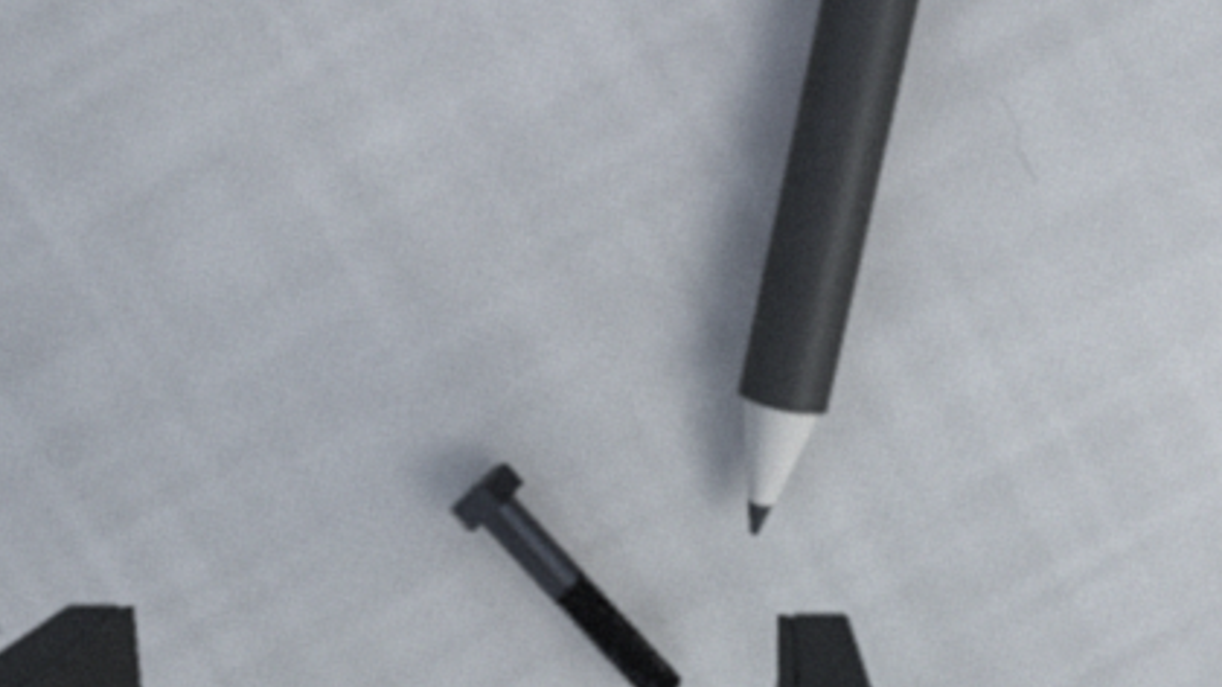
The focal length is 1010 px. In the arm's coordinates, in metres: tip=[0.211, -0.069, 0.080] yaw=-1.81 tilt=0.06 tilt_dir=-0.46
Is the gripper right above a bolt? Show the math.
Bolt: pixel (562, 580)
Spot straight below the gripper: (530, 528)
Gap right in the image ≈ 0.005 m
Gap up in the image ≈ -0.006 m
Image right, in the arm's axes = (cos(yaw), sin(yaw)) = (cos(-1.81), sin(-1.81)) = (-0.237, -0.972)
Image up, in the arm's axes = (-sin(yaw), cos(yaw)) = (0.972, -0.237)
Move = gap right × image right + gap up × image up = 0.005 × (-0.237, -0.972) + (-0.006) × (0.972, -0.237) = (-0.007, -0.003) m
New position = tip + move = (0.211, -0.069) + (-0.007, -0.003) = (0.204, -0.072) m
Length of the move = √((-0.007)² + (-0.003)²) = 0.008 m
Lined up (within 0.02 m)? 0.008 < 0.02, so yes
